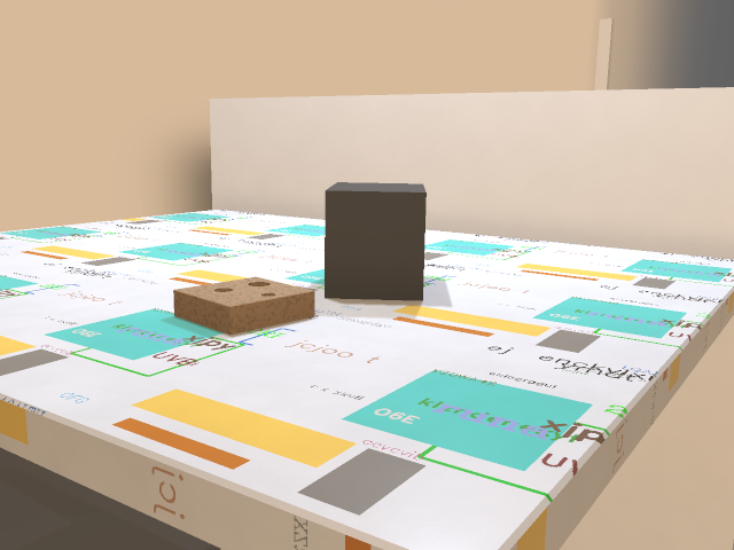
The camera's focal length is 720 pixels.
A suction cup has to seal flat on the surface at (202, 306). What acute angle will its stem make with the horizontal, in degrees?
0 degrees
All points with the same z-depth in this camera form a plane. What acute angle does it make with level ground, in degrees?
79 degrees
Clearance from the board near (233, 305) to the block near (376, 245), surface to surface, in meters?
0.04 meters
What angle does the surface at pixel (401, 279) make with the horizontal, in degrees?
90 degrees
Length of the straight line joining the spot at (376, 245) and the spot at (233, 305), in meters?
0.14 meters
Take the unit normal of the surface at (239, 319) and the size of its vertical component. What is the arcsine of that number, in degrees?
0 degrees
